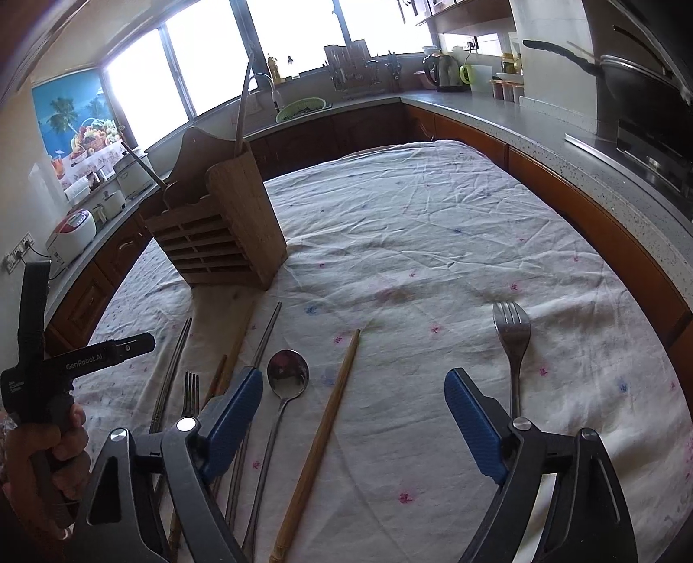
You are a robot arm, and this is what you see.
Operator: Check whether the point at [255, 82] lies at a greater depth than the table at [433, 217].
Robot: yes
Operator: Check whether the wooden chopstick at [323, 429] lies at a greater depth than the small fork at [191, 392].
Robot: no
Operator: Check whether the larger fork at [513, 342] lies at a greater depth than the spoon at [287, 377].
Robot: no
Operator: Check whether the point at [539, 195] lies at a greater depth than the wooden utensil holder at [221, 234].
Robot: yes
Operator: Check whether the point at [226, 406] lies at a greater depth than the point at [569, 234].
Robot: no
Operator: Check whether the point at [130, 327] lies at a greater depth than the point at [364, 336].
Robot: yes
Operator: Any idea how far the table at [433, 217] is from the spoon at [287, 377]? Reply in plain English.
Robot: About 23.6 centimetres.
